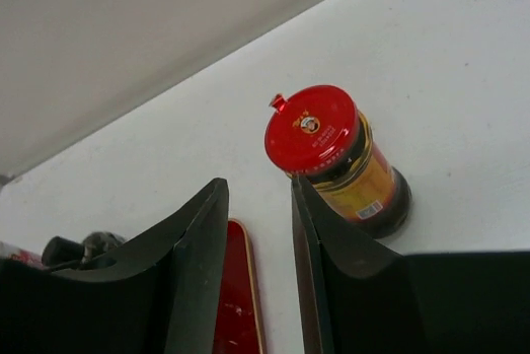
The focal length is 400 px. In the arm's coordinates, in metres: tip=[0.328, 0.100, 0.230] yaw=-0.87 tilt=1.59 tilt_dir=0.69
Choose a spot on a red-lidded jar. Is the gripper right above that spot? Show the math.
Red-lidded jar: pixel (318, 135)
Spot straight below the gripper: (426, 322)
Error right in the image: about -0.005 m
Error up in the image: about 0.079 m
Image right, in the arm's axes = (cos(yaw), sin(yaw)) = (cos(-0.87), sin(-0.87)) = (0.645, -0.764)
Image up, in the arm's axes = (-sin(yaw), cos(yaw)) = (0.764, 0.645)
Move = error right * image right + error up * image up = -0.005 * (0.645, -0.764) + 0.079 * (0.764, 0.645) = (0.057, 0.055) m
Goal = tip + move = (0.328, 0.100) + (0.057, 0.055) = (0.385, 0.155) m
Length of the move = sqrt(0.057^2 + 0.055^2) = 0.079 m
Lined up (within 0.02 m)? 0.079 >= 0.02, so no
